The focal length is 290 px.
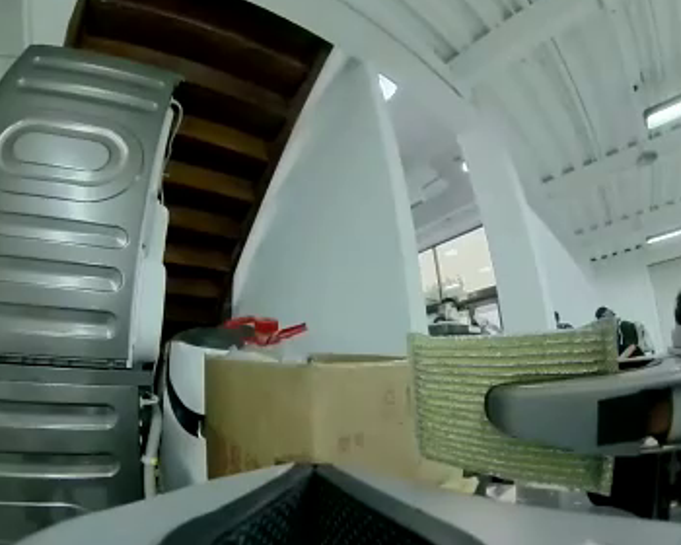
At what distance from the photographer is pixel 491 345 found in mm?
162

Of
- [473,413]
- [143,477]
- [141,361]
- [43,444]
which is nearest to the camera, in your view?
[473,413]

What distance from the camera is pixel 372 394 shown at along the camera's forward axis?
1.541 ft

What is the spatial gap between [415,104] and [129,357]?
1.922 meters

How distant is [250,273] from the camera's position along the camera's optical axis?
2.097 metres

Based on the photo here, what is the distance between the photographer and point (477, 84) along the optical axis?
1.764 meters

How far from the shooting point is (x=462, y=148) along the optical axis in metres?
1.892

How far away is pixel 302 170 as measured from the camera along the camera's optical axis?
1734 millimetres

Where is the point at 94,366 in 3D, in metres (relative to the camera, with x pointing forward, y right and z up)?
(0.414, -0.455, -0.162)

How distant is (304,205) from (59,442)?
151.4 cm

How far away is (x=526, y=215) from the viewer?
1561 millimetres

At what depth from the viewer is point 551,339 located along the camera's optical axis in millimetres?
134

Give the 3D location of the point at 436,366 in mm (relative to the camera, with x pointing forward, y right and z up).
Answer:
(178, 63, -59)

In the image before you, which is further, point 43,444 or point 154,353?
point 154,353

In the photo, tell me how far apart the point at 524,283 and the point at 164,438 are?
6.299 ft

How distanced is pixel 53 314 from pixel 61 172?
311mm

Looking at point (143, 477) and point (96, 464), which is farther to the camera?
point (143, 477)
